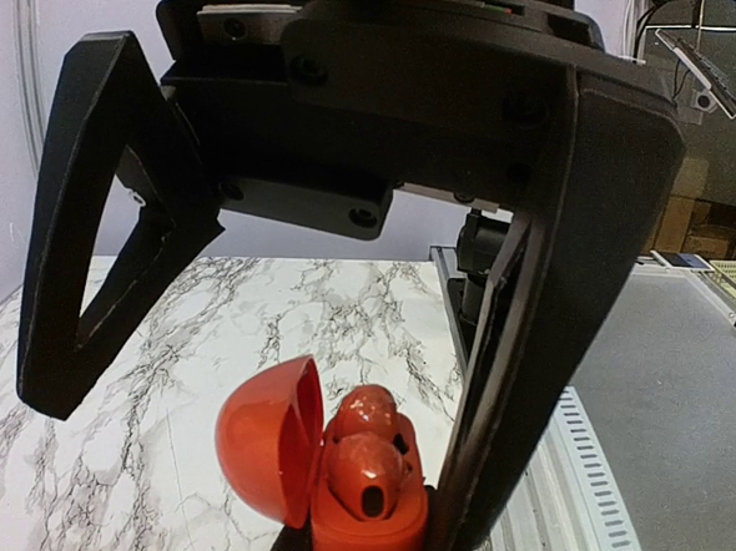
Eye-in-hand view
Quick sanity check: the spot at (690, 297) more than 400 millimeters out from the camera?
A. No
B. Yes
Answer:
B
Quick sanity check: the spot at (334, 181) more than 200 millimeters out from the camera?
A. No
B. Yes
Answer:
A
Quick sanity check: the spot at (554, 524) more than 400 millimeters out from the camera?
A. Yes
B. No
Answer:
B
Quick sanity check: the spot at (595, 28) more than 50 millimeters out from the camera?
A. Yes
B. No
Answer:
A
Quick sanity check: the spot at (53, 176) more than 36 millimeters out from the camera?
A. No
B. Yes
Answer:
B
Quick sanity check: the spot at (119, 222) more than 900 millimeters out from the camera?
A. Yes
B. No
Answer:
B
